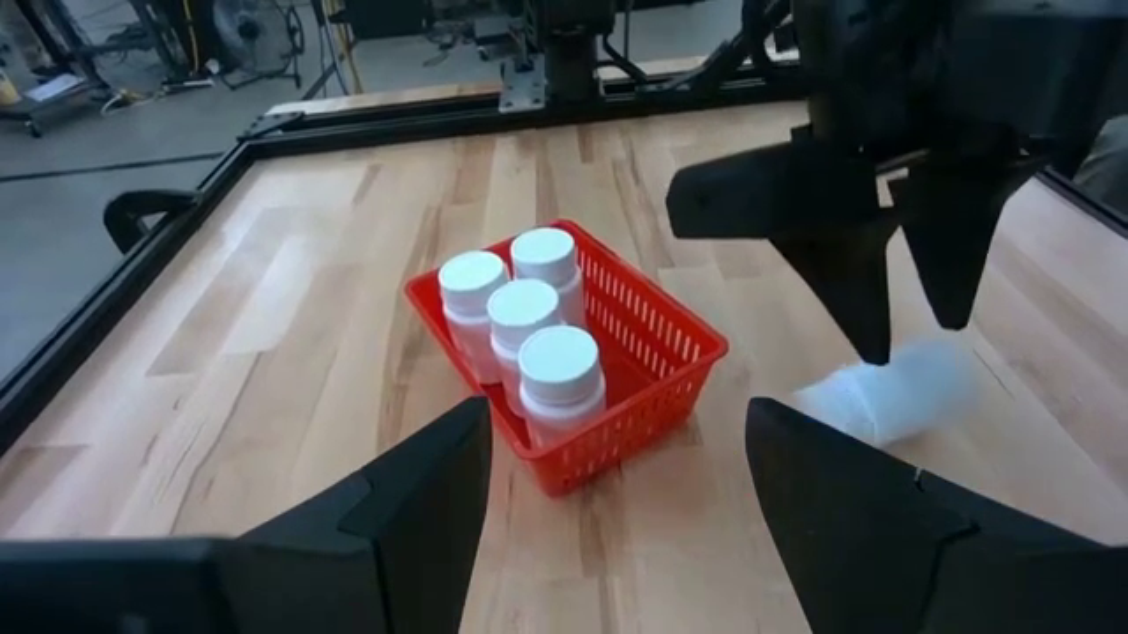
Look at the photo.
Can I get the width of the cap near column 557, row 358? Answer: 3.4 centimetres
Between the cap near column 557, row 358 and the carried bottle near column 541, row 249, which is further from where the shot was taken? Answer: the carried bottle
